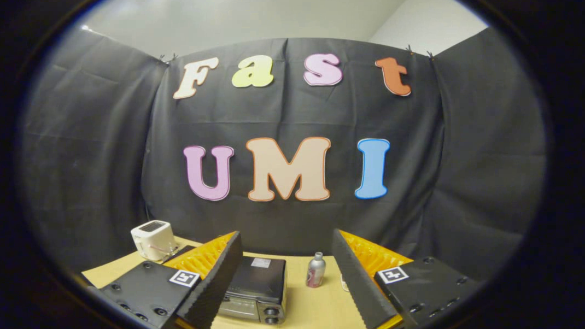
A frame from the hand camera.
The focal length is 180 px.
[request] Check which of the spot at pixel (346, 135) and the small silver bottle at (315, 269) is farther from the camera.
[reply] Farther: the spot at pixel (346, 135)
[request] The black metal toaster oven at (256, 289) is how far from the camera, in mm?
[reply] Depth: 322 millimeters.
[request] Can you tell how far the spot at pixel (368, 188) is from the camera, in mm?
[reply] It's roughly 731 millimeters from the lens.
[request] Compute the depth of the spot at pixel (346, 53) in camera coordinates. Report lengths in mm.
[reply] It's about 721 millimeters away.
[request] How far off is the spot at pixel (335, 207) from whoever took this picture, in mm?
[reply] Its depth is about 750 millimeters.
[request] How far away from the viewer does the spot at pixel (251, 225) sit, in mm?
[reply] Approximately 784 millimeters.
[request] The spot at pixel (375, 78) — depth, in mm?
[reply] It's roughly 707 millimeters from the lens.
